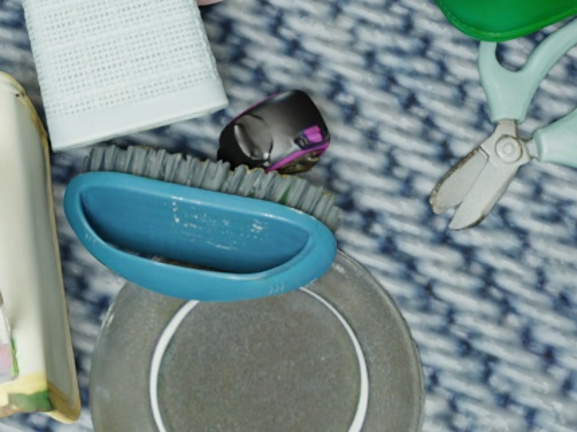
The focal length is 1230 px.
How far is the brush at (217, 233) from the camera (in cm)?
62.5
